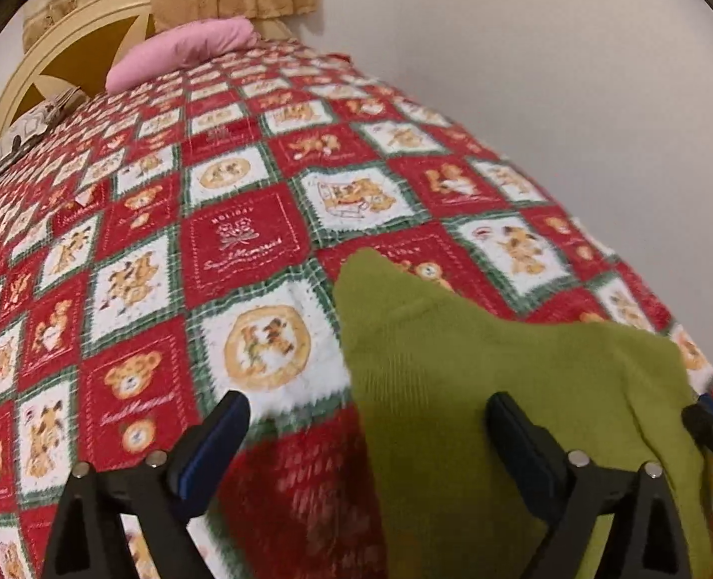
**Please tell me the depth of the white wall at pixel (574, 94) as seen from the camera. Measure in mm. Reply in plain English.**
The estimated depth of the white wall at pixel (574, 94) from the camera is 696 mm.

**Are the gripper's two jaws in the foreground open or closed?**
The two jaws are open, with a wide gap between them.

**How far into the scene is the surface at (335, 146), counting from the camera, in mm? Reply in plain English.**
In camera coordinates, the surface at (335, 146) has a depth of 284 mm.

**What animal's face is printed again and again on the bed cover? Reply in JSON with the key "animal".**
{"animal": "teddy bear"}

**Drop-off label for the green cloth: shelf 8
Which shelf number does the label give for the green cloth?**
The label gives shelf 8 for the green cloth.

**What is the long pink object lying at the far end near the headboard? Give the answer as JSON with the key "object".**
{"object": "pillow"}

